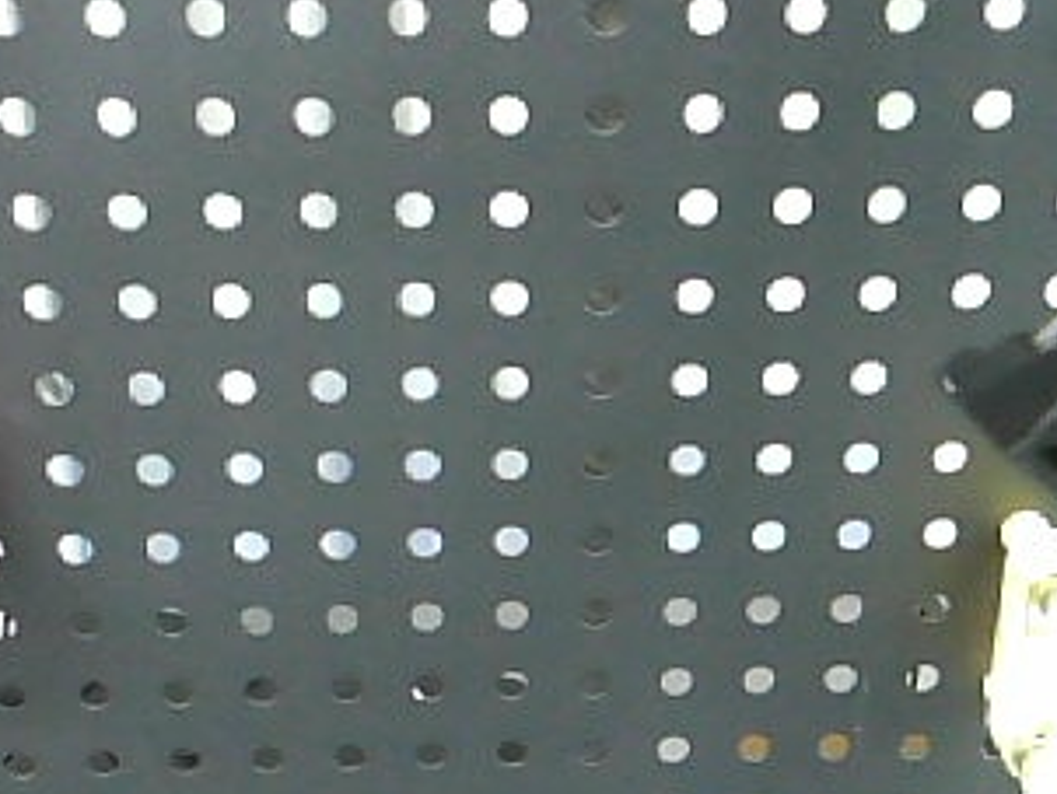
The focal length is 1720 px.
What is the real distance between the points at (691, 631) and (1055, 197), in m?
0.101
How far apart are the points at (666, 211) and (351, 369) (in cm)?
6.1
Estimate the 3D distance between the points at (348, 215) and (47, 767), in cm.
12.6
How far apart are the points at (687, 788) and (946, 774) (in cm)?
5.1
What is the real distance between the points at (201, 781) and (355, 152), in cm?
12.9
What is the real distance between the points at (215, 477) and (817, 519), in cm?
10.9
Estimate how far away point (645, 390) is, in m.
0.302
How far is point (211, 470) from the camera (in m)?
0.306
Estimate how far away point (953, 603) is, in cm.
32.2
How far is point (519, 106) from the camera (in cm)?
28.0
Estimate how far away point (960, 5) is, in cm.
27.4
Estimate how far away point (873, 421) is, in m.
0.305
